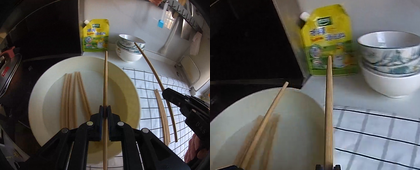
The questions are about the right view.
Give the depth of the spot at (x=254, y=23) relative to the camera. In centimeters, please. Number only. 41.9
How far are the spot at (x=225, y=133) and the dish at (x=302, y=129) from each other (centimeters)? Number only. 17.8
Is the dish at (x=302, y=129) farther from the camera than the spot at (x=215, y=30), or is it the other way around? spot at (x=215, y=30)
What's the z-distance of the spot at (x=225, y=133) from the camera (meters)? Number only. 0.353
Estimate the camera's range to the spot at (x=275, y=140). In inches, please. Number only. 12.2
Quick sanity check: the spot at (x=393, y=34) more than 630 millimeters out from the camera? no
